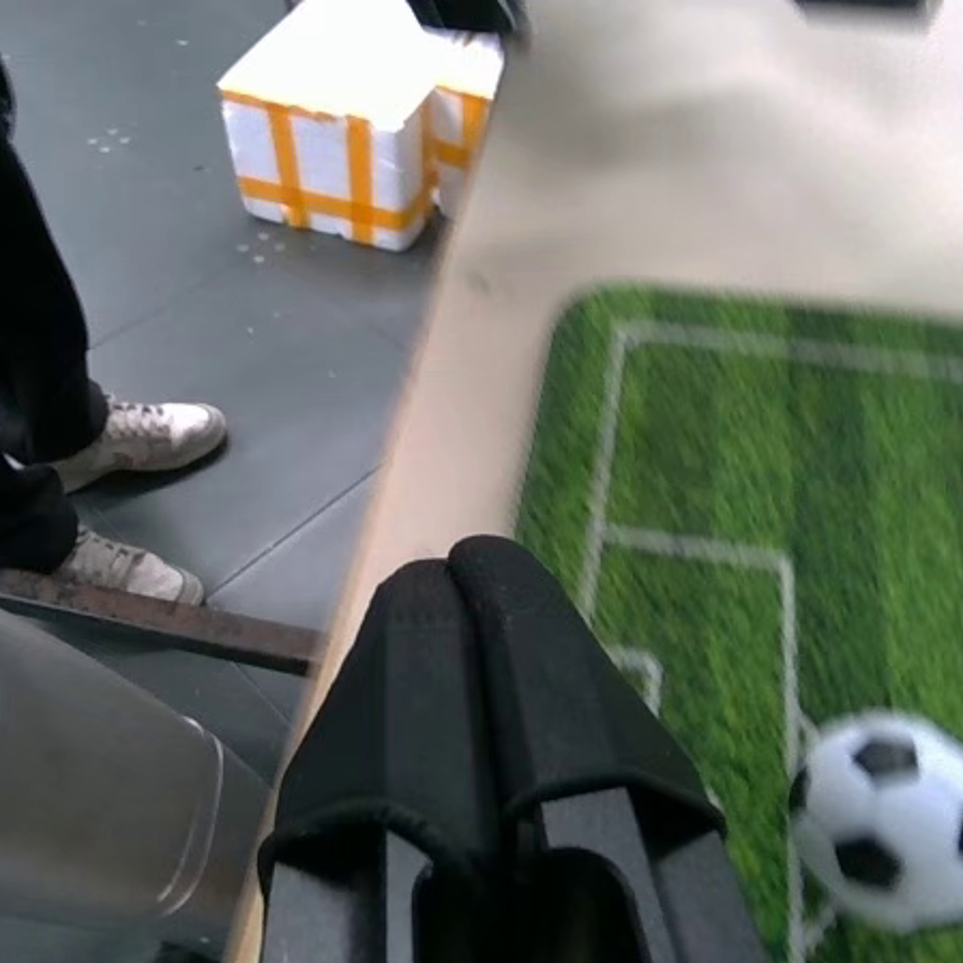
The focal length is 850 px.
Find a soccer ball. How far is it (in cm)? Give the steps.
Position in the image: (901, 820)
Opposite edges: (857, 917), (947, 736)
Size in pixels = √((947 − 857)² + (917 − 736)²) = 202 px
True size ≈ 2.5 cm
Depth = focal length × true size ÷ size in pixels = 850 × 2.5 ÷ 202 = 10.5 cm
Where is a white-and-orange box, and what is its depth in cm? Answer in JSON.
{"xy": [354, 129], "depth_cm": 95.1}
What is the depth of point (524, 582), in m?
0.081
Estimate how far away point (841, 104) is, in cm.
21.5
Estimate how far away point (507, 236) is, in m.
0.189
